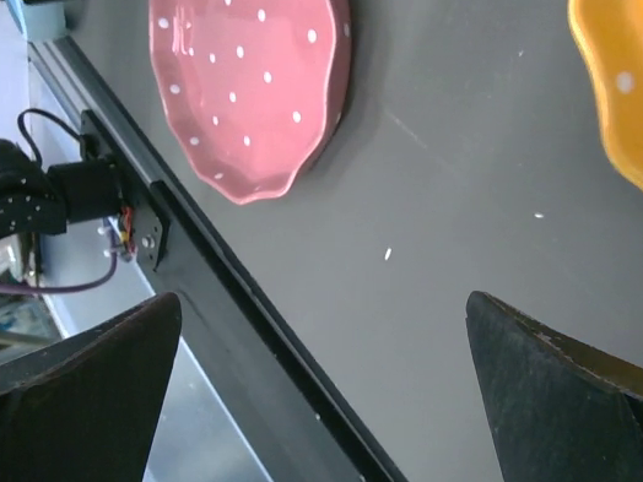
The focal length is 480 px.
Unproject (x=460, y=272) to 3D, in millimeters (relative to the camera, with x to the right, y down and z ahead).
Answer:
(69, 16, 238)

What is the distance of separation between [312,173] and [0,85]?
62.3 cm

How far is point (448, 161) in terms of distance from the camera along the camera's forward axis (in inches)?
8.91

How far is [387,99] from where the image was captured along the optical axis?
24.4cm

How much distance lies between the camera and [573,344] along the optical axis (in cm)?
10.1

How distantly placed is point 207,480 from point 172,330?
0.489 m

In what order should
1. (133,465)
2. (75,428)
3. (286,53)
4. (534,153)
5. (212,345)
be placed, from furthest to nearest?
1. (212,345)
2. (286,53)
3. (534,153)
4. (133,465)
5. (75,428)

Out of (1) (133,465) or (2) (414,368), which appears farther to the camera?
(2) (414,368)

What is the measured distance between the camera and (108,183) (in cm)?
48.9

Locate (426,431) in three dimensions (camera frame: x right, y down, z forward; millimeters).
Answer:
(62, 113, 283)

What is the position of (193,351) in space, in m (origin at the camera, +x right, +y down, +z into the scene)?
(-0.129, 0.111, 0.490)

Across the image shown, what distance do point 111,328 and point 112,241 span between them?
0.523 m

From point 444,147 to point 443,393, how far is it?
0.135 metres

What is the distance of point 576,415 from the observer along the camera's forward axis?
0.276 feet

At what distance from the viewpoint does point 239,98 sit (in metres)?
0.320

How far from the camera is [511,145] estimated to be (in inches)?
7.94

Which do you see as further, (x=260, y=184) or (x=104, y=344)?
(x=260, y=184)

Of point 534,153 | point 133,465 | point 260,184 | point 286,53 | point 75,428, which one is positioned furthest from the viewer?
point 260,184

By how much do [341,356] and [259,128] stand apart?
161mm

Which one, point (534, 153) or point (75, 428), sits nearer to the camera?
point (75, 428)

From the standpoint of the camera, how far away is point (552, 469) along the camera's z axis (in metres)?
0.093

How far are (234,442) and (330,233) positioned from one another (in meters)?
0.277

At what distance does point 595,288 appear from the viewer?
191 mm
